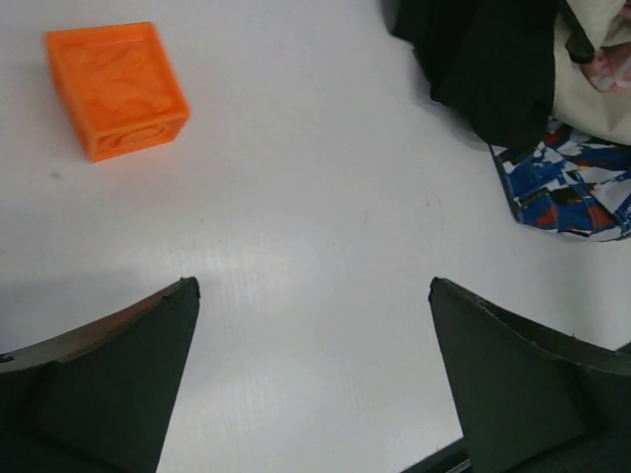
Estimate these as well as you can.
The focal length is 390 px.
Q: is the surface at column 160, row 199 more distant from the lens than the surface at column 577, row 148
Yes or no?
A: no
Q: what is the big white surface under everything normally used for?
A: It's a tabletop, normally used for setting things down and working on.
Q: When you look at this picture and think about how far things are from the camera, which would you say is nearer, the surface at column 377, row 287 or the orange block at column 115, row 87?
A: orange block at column 115, row 87
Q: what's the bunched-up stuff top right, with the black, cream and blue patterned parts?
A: It's a pile of fabric.
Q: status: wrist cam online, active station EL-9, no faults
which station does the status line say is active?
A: The active station is EL-9.
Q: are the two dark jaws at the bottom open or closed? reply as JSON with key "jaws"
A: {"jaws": "open"}
